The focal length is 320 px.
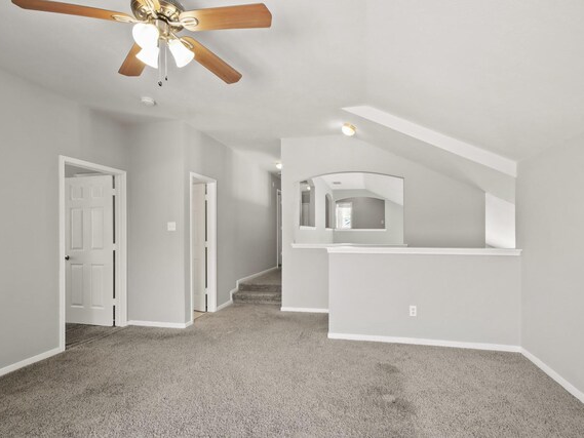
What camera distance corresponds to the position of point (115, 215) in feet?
13.6

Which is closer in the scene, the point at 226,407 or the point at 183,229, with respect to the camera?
the point at 226,407

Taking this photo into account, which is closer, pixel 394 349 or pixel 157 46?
pixel 157 46

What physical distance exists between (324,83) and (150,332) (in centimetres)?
337

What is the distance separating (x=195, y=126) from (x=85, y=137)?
125cm

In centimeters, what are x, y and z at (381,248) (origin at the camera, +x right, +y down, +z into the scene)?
(100, 33, 358)

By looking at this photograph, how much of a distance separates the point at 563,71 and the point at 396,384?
7.69 ft

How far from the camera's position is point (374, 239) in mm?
8846

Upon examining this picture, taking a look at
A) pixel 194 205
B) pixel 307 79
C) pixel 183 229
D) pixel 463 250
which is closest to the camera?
pixel 307 79

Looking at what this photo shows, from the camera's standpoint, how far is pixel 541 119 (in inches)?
88.3

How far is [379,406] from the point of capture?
2207mm

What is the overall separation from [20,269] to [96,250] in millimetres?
1278

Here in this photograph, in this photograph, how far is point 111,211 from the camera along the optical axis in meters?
4.13

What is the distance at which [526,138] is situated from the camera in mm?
2605

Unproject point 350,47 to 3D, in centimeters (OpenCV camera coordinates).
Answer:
(41, -120, 226)

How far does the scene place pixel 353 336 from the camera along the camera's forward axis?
3578mm

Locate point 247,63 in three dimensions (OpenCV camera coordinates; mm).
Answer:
(-346, -1232, 2569)

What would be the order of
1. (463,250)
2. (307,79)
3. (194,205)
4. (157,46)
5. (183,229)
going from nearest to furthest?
(157,46) < (307,79) < (463,250) < (183,229) < (194,205)

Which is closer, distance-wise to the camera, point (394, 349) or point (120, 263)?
point (394, 349)

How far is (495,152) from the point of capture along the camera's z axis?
3.16 metres

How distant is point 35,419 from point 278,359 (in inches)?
70.1

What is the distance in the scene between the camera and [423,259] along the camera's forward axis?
135 inches

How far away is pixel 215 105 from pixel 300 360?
2.74 m
